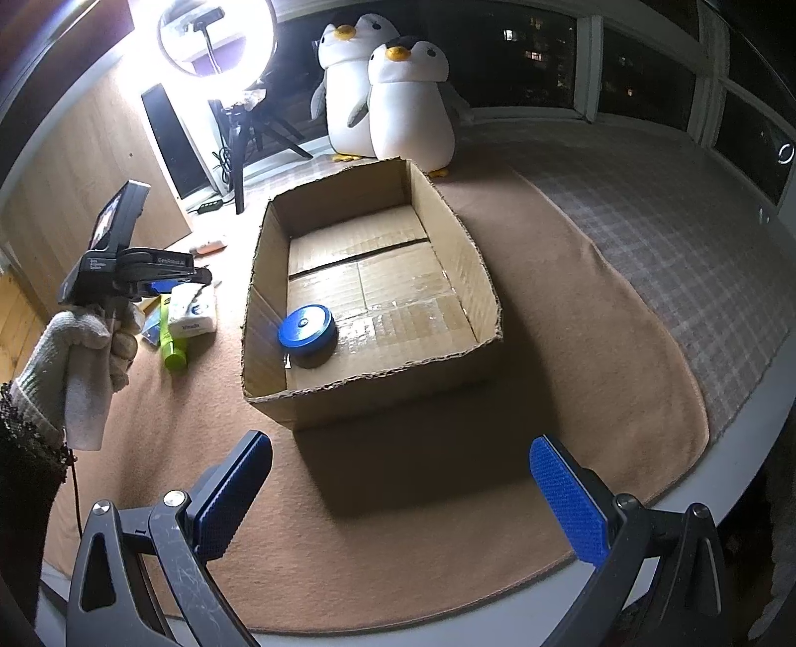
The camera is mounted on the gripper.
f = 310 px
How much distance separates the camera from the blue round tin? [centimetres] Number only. 24.4
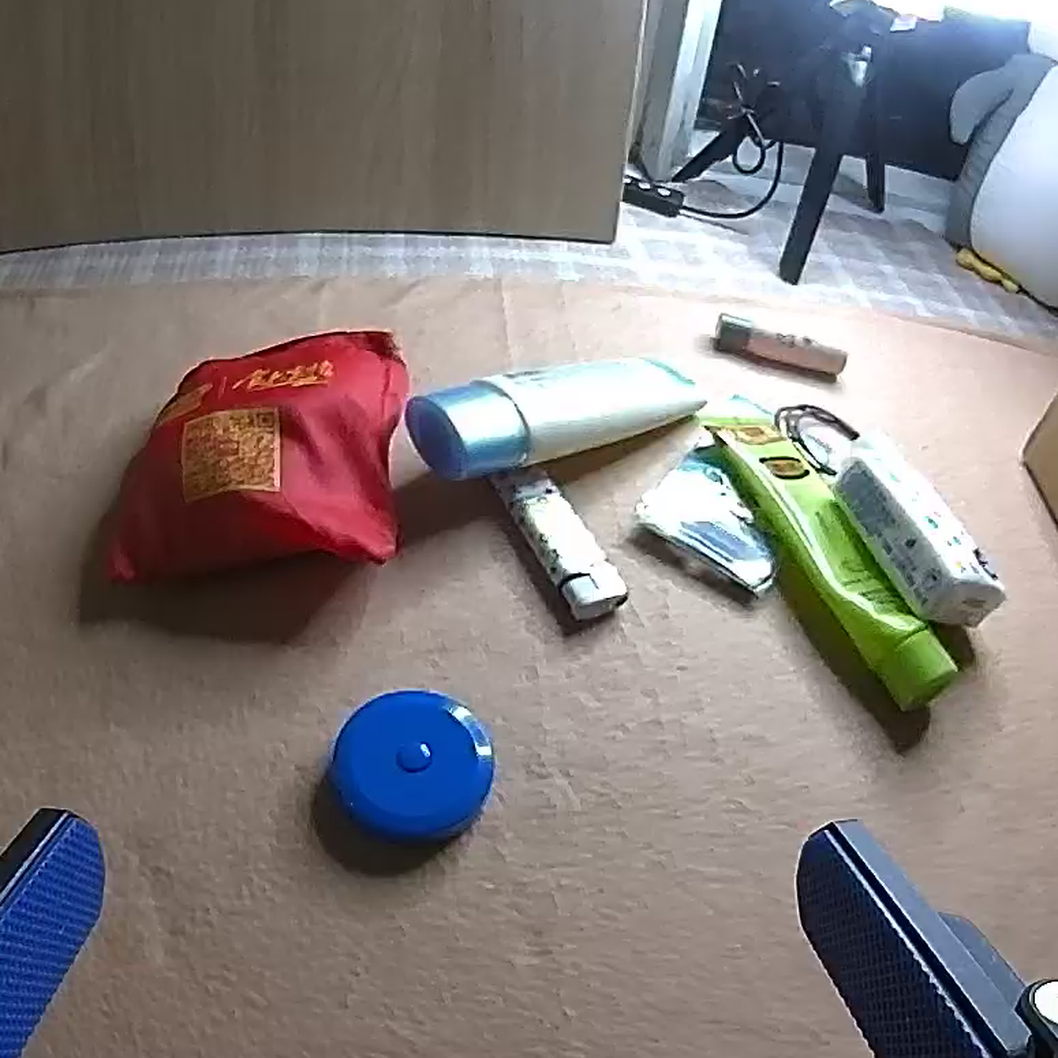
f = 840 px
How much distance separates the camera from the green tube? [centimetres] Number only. 31.1
